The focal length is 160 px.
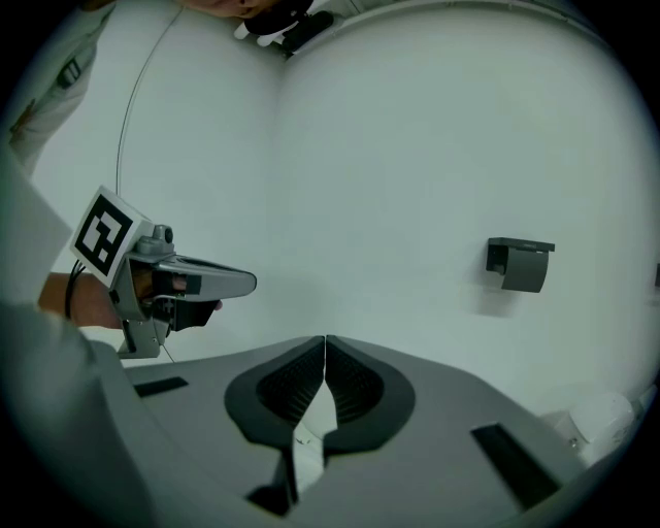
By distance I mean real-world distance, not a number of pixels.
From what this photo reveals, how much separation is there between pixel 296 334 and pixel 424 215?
2.840 feet

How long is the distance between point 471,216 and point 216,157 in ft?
3.57

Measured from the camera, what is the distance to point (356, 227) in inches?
22.98

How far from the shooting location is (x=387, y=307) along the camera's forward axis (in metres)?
0.54

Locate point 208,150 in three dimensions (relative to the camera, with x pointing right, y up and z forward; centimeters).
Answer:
(-59.1, 54.7, 55.3)

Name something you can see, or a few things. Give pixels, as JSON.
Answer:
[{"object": "dark holder", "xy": [520, 264]}]

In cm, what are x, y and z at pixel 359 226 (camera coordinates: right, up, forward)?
(11.5, 13.2, 57.6)

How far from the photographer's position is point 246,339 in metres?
0.81

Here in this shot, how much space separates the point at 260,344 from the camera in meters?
0.89

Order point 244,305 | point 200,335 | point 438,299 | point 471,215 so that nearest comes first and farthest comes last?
point 471,215 < point 438,299 < point 200,335 < point 244,305

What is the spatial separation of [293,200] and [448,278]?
748 millimetres

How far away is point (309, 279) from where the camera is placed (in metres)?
0.75

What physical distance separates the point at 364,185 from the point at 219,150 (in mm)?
749

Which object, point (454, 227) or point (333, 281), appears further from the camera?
point (333, 281)

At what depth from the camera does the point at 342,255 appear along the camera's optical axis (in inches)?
24.80

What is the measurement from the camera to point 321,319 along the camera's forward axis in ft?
2.40

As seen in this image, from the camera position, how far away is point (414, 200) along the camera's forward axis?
45.4 cm

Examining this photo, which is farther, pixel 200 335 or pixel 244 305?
pixel 244 305
